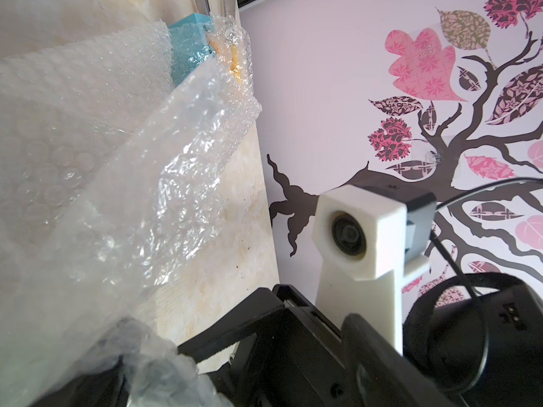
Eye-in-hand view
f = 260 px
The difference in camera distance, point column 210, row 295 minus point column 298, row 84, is -290 mm.
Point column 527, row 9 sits 498 mm from the camera.
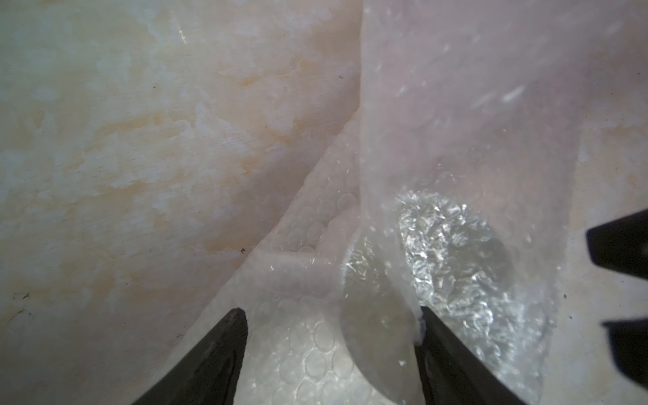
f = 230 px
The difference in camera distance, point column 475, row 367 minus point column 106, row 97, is -115 mm.
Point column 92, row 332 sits 146 mm from the camera.
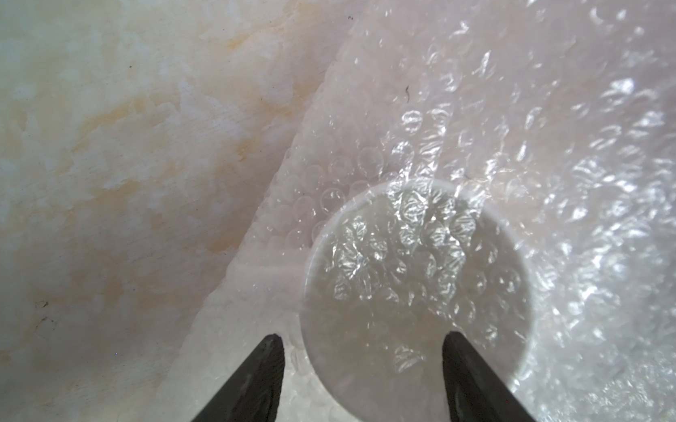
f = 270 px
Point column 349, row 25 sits 180 mm from the camera.
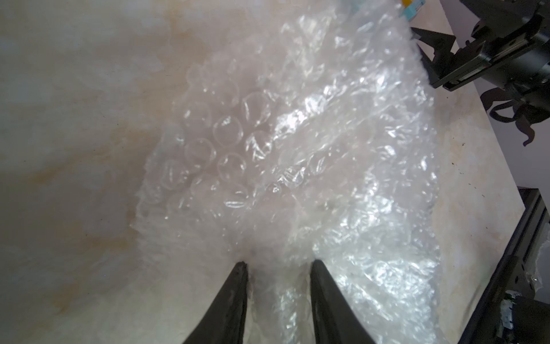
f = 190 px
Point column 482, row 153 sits 360 mm from the camera.
